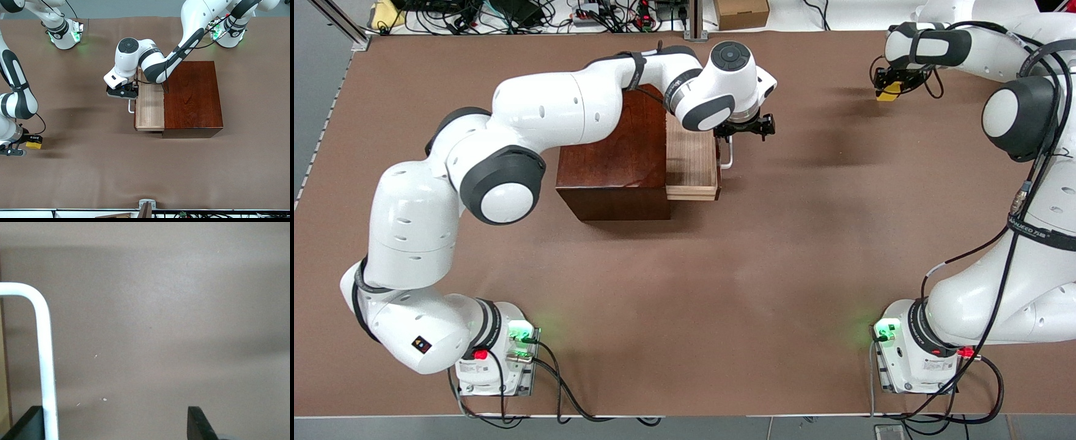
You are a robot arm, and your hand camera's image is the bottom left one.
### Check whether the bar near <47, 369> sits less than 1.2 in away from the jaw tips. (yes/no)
no

